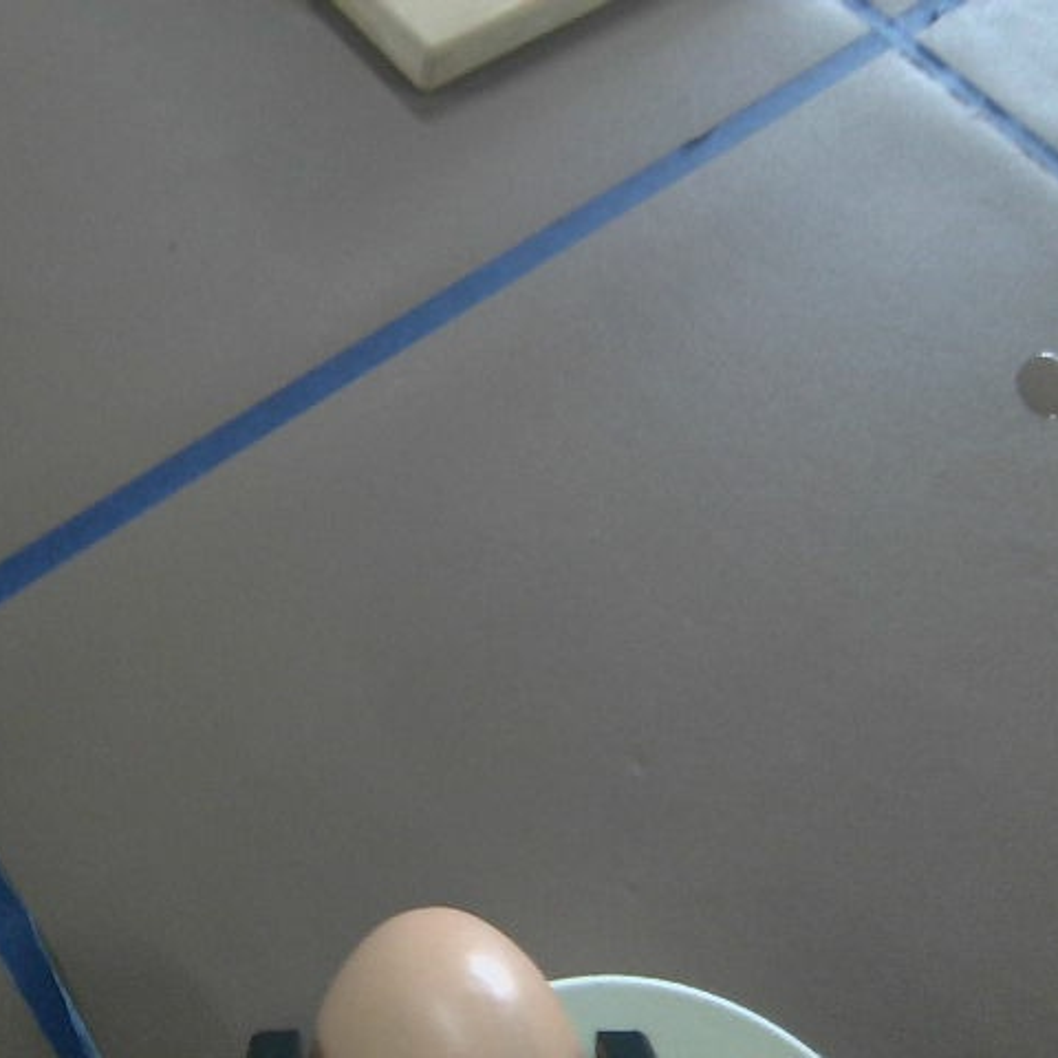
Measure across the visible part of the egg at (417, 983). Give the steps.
Physical size ≈ 3.4 cm
Edge pixels: (331, 983), (547, 983)
Size in pixels = 547 - 331 = 216 px
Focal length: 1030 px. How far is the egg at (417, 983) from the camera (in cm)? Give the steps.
Distance from the camera = focal length · physical size / size in pixels = 1030 · 3.4 / 216 = 16.2 cm
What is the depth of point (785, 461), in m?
0.294
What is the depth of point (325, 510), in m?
0.279
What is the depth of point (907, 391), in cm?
30.7
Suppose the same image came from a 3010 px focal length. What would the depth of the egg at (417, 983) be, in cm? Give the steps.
Distance from the camera = focal length · physical size / size in pixels = 3010 · 3.4 / 216 = 47.4 cm
